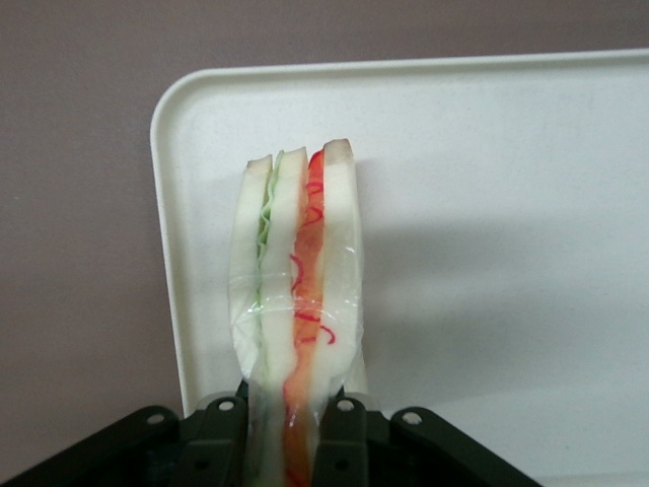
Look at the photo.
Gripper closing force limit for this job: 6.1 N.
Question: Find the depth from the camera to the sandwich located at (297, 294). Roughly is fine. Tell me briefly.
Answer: The sandwich located at (297, 294) sits about 0.13 metres away.

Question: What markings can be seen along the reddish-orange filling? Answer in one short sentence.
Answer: Thin, curly bright red lines run along it.

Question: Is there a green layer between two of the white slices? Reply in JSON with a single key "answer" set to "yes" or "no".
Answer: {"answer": "yes"}

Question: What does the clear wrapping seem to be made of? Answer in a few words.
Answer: Thin transparent plastic

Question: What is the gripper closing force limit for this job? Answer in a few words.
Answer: 6.1 N

